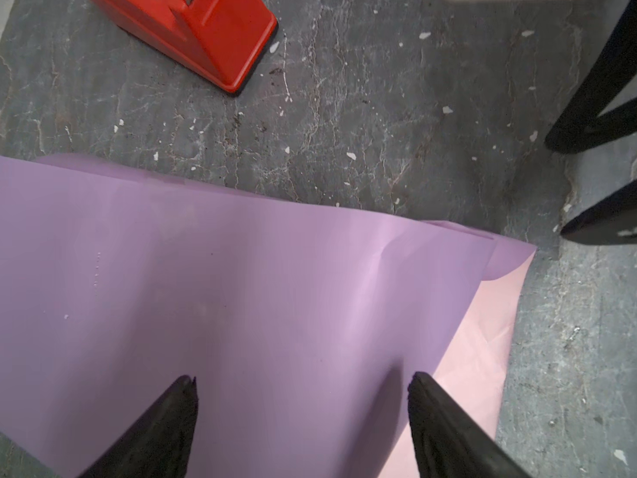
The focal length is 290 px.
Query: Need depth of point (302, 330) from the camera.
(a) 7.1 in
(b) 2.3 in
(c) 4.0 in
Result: c
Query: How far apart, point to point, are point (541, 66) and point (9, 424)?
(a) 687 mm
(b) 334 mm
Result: b
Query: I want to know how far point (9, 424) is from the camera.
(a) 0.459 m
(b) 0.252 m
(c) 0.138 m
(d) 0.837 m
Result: c
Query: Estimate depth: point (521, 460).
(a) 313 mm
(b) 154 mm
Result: b
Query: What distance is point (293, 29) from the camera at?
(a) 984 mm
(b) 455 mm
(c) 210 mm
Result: c
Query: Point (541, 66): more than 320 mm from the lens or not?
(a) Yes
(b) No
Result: b
